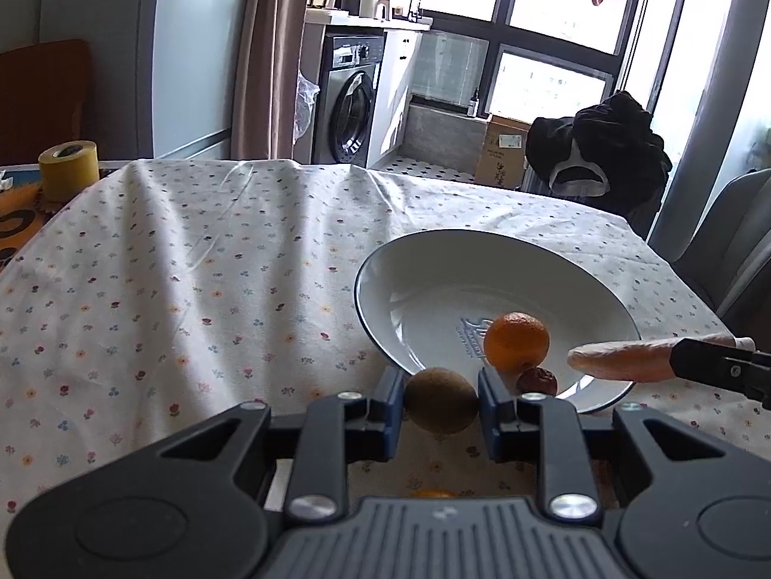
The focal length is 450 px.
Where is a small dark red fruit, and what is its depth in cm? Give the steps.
Location: (538, 381)
Opposite edges: (517, 379), (557, 382)
Apparent size = √((557 - 517)² + (382 - 379)²) = 40 px
Actual size ≈ 2.5 cm
Depth = focal length × actual size / apparent size = 450 × 2.5 / 40 = 28.1 cm
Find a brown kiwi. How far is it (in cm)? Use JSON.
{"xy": [440, 404], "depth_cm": 13.0}
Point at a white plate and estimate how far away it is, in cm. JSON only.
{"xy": [437, 284], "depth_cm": 35.4}
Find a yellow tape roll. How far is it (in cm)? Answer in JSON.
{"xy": [69, 167], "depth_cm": 35.8}
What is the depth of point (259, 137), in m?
1.192
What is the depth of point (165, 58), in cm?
76.8
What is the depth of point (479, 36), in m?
2.592
